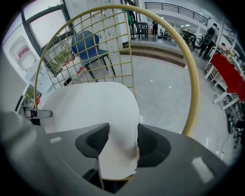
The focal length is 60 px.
Q: Now find how far the surface at (x=156, y=72) is from the surface at (x=88, y=65).
A: ~1043 millimeters
Q: Camera-to-surface at (x=148, y=107) range?
A: 600 millimeters.
Q: Depth estimate for the surface at (x=160, y=105), please.
A: Around 589 millimeters.
